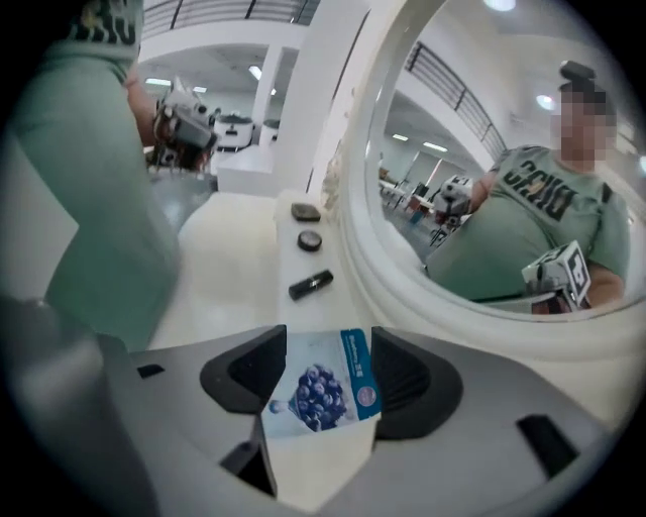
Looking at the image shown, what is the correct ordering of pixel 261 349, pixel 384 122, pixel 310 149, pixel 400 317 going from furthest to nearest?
1. pixel 310 149
2. pixel 384 122
3. pixel 400 317
4. pixel 261 349

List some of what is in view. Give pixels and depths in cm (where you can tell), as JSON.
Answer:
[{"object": "sachet", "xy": [323, 387]}, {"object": "lipstick", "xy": [310, 286], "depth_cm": 23.9}]

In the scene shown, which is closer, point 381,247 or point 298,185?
point 381,247

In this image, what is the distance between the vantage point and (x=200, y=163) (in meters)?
0.19

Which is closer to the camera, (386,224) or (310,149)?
(386,224)

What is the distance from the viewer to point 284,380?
0.15 meters

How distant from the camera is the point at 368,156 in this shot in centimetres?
26.8

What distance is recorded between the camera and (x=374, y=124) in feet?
0.81

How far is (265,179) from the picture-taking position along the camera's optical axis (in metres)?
0.89

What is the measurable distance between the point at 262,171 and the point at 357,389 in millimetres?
1106

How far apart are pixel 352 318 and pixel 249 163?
123.2 cm

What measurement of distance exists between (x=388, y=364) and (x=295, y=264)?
0.748 feet

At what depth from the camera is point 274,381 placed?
0.09 metres

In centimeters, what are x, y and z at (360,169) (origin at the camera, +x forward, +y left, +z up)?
(27.0, -6.8, 16.5)

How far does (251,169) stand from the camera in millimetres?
872

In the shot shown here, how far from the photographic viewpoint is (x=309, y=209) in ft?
1.35

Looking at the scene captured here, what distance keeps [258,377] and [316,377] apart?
0.12 metres

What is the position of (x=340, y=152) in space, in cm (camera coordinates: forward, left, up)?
(34.0, -3.7, 25.2)
